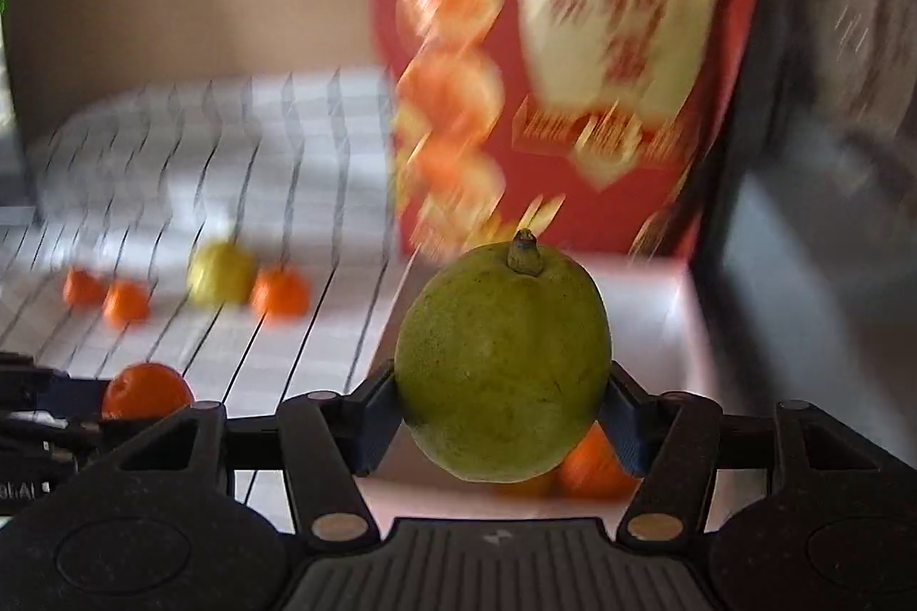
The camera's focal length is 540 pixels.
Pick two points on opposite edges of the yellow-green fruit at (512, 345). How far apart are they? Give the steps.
Real size ≈ 5.4 cm
Opposite edges: (438, 464), (568, 258)
Size in the image = √((568 − 438)² + (464 − 258)²) = 244 px
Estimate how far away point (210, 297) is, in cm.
41.5
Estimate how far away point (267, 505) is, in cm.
28.6
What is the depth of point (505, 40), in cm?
33.4
